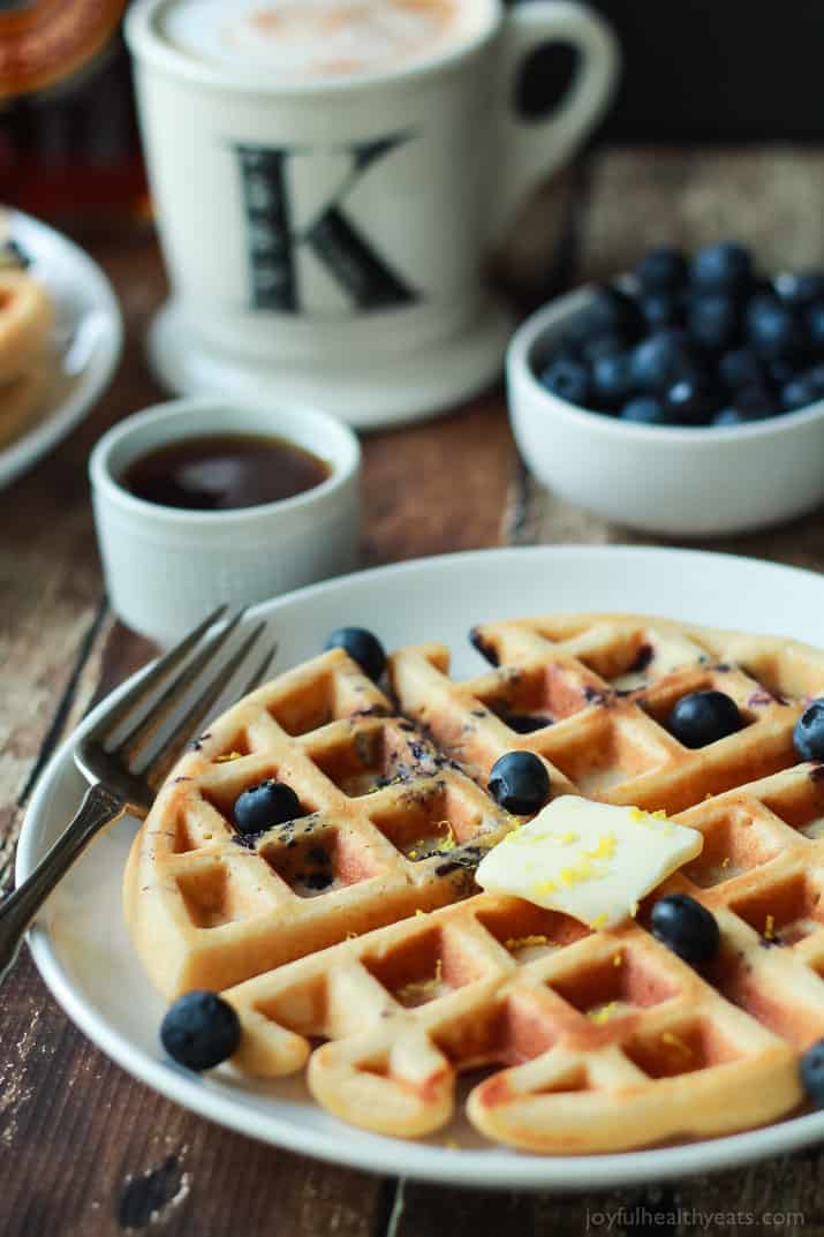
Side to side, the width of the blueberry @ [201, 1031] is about 0.6 inches.
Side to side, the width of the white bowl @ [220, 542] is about 2.6 inches.
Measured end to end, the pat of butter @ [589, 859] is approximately 1.7 inches.
